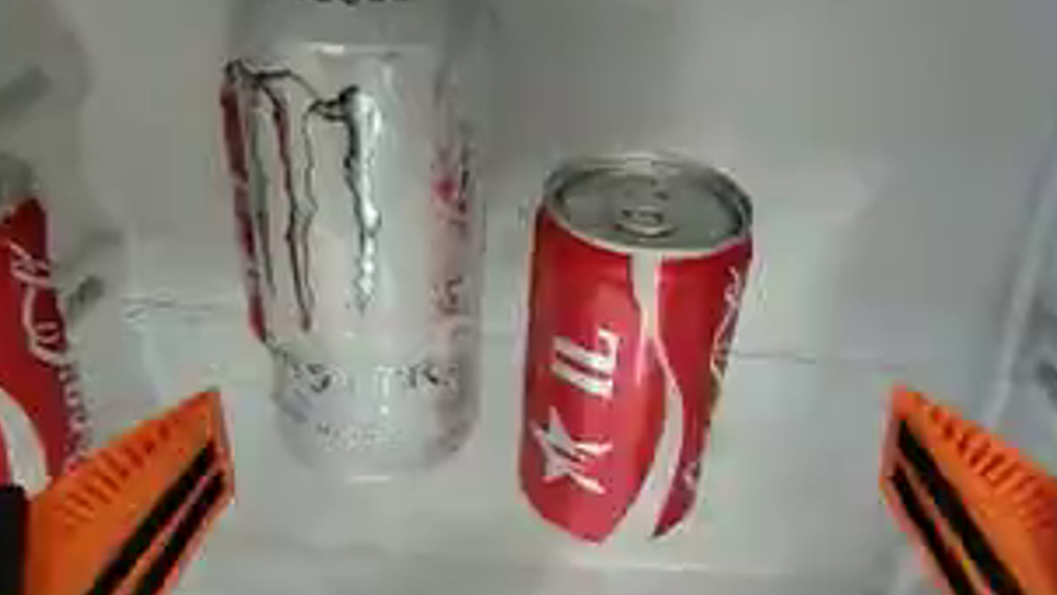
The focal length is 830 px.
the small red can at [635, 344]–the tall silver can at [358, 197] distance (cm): 8
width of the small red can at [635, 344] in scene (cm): 5
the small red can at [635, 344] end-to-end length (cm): 10
